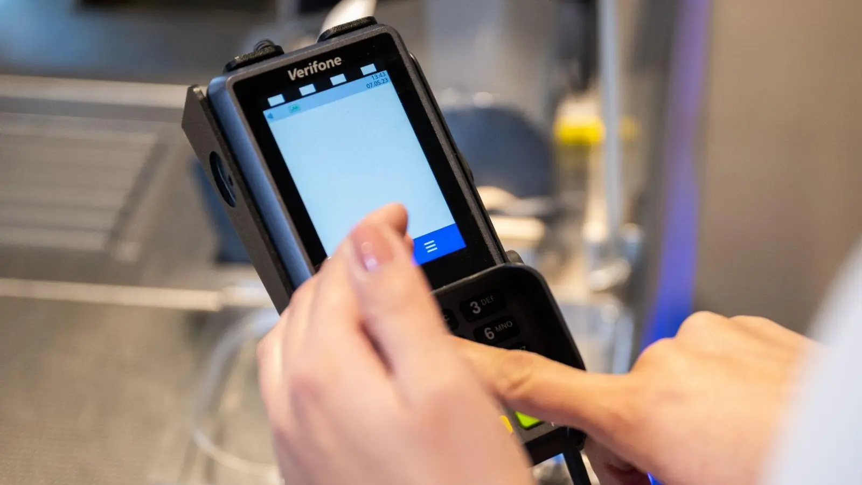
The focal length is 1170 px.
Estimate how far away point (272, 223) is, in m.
0.425
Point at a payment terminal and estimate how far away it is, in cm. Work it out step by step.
Location: (359, 166)
Edge pixels: (231, 62), (586, 480)
Size in the image = sqrt((586 - 231)^2 + (480 - 62)^2) = 548 px
True size ≈ 20.7 cm
Depth = focal length * true size / size in the image = 1170 * 20.7 / 548 = 44.2 cm
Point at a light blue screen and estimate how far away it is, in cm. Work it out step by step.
Location: (361, 164)
Edge pixels: (291, 102), (454, 250)
Size in the image = sqrt((454 - 291)^2 + (250 - 102)^2) = 220 px
True size ≈ 8.6 cm
Depth = focal length * true size / size in the image = 1170 * 8.6 / 220 = 45.7 cm
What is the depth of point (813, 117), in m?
0.545
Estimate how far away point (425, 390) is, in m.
0.336
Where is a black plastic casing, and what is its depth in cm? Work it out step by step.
Location: (296, 264)
Edge pixels: (189, 88), (582, 433)
Size in the image = sqrt((582 - 189)^2 + (433 - 88)^2) = 523 px
True size ≈ 19.1 cm
Depth = focal length * true size / size in the image = 1170 * 19.1 / 523 = 42.7 cm
